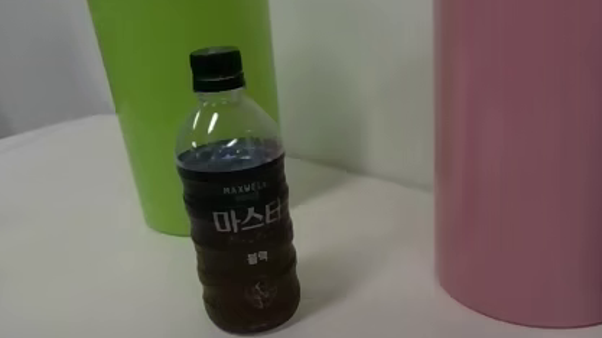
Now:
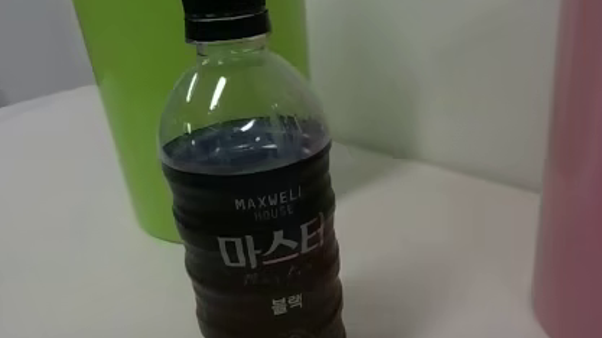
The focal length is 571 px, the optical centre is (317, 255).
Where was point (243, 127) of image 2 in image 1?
[228, 144]
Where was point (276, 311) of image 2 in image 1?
[250, 261]
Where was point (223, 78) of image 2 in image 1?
[215, 114]
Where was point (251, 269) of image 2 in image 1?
[234, 233]
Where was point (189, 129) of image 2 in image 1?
[195, 145]
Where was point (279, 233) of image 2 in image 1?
[251, 209]
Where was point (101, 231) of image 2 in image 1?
[117, 229]
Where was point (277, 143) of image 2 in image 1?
[250, 155]
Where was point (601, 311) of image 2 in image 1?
[467, 264]
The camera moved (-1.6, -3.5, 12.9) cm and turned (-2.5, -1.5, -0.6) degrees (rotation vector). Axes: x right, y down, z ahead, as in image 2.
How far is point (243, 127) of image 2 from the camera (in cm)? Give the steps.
Same point in image 1: (228, 144)
Lens distortion: small
With the camera's turn undone = (228, 144) rotated by (2.5, 1.5, 0.6) degrees = (244, 118)
Parallax in y = 118 - 127 = -9 px, too small to triangulate
Depth by eye ≈ 20.2 cm
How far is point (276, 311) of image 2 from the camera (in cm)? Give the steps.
Same point in image 1: (250, 261)
Lens distortion: small
With the camera's turn undone = (250, 261) rotated by (2.5, 1.5, 0.6) degrees = (265, 235)
Parallax in y = 235 - 311 = -76 px
Pixels from centre = 235 - 255 = -20 px
Depth = (focal length * move down - pixels from centre * move ahead) / parallax = (571 * (-3.5) - (-20) * 12.9) / (-76) = (-1998.5 - (-258)) / (-76) = -1740.5 / (-76) = 22.9 cm
